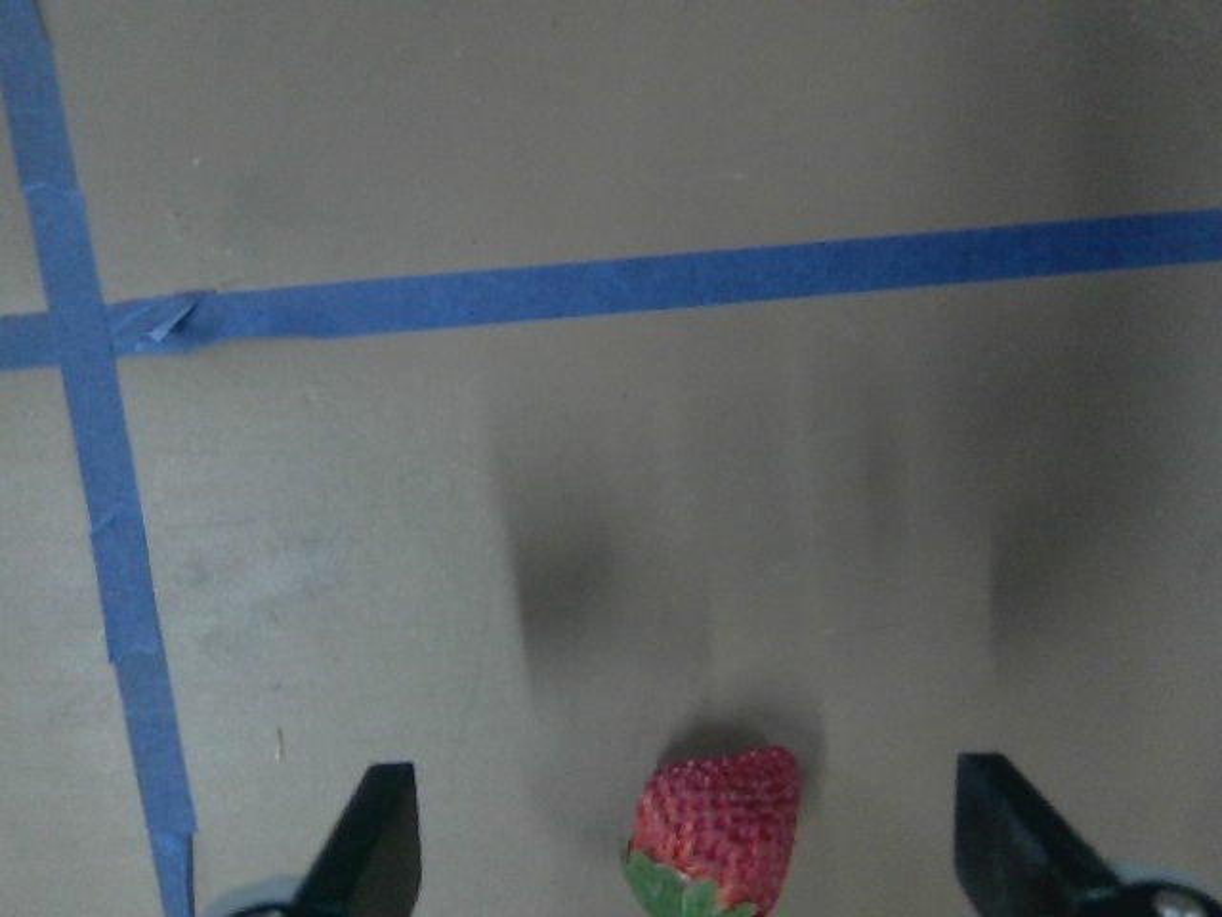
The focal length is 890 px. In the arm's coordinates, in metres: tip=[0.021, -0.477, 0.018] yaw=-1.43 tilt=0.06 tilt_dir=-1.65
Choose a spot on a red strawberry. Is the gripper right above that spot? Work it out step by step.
Red strawberry: at (711, 849)
Going straight down, the gripper lands at: (674, 755)
Error right in the image ≈ 0.004 m
Error up in the image ≈ -0.012 m
Image right, in the arm's axes = (cos(yaw), sin(yaw)) = (cos(-1.43), sin(-1.43)) = (0.140, -0.990)
Image up, in the arm's axes = (-sin(yaw), cos(yaw)) = (0.990, 0.140)
Move = error right × image right + error up × image up = 0.004 × (0.140, -0.990) + (-0.012) × (0.990, 0.140) = (-0.011, -0.006) m
Target = tip + move = (0.021, -0.477) + (-0.011, -0.006) = (0.010, -0.483) m
Length of the move = √((-0.011)² + (-0.006)²) = 0.013 m
Lined up (within 0.02 m)? 0.013 < 0.02, so yes
